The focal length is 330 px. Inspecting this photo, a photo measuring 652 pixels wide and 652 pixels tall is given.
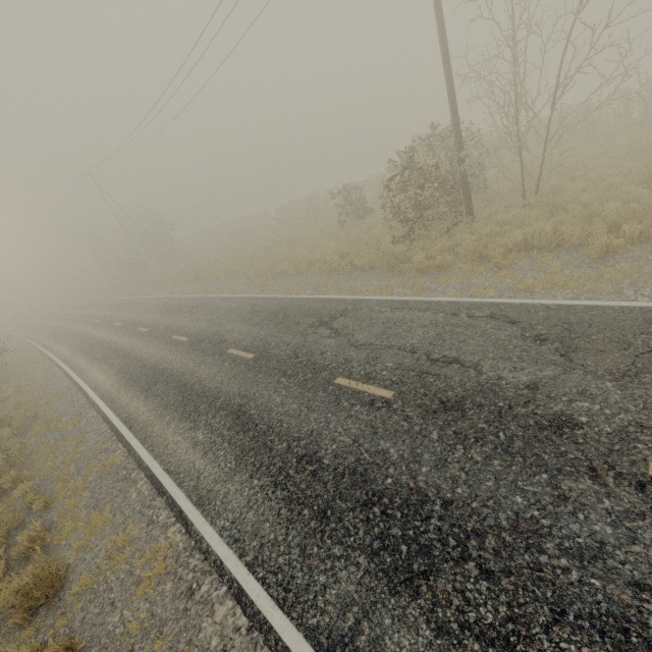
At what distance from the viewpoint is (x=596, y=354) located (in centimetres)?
529

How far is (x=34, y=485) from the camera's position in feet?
29.4

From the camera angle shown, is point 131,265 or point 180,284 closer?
point 180,284

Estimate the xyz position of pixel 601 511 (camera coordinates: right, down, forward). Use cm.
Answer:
(299, 201, 353)

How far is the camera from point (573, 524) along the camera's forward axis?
354 cm

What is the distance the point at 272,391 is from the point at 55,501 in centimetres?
595

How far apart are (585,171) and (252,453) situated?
15.6 meters

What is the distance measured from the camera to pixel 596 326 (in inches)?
229

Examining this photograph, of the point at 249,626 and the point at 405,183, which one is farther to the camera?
the point at 405,183

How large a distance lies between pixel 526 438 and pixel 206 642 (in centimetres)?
499

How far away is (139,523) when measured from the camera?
6.33m

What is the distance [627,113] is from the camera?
14.9 metres

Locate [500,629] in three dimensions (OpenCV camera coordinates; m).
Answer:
(1.67, 2.90, 3.12)

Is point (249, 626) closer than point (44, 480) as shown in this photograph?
Yes

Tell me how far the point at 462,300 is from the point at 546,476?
16.4ft

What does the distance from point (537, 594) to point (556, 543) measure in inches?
21.9

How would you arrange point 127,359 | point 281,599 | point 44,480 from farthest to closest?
point 127,359, point 44,480, point 281,599

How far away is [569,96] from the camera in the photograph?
33156mm

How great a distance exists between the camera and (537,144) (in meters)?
18.2

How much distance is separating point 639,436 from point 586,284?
13.9 feet

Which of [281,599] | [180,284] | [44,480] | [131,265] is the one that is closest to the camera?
[281,599]

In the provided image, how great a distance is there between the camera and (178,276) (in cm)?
2736

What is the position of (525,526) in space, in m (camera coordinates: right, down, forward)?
(2.26, 2.27, 3.69)
